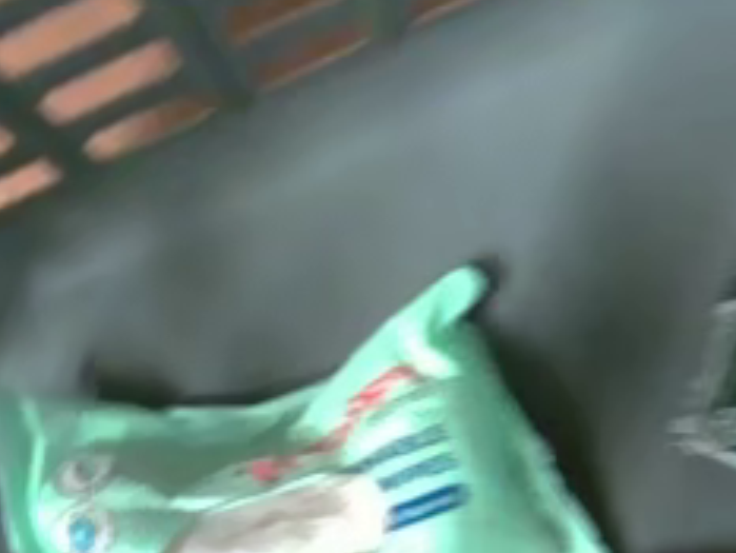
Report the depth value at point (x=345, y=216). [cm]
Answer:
I'd say 23.9 cm.
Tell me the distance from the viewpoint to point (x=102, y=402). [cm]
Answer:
Roughly 23.9 cm.
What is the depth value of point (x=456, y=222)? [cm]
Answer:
23.8 cm.
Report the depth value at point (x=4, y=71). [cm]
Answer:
Looks like 17.8 cm.
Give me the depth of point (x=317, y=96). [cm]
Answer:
Looks like 23.5 cm.
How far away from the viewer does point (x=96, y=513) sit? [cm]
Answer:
Depth: 20.5 cm.
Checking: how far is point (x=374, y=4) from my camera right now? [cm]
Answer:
That's 20.9 cm.
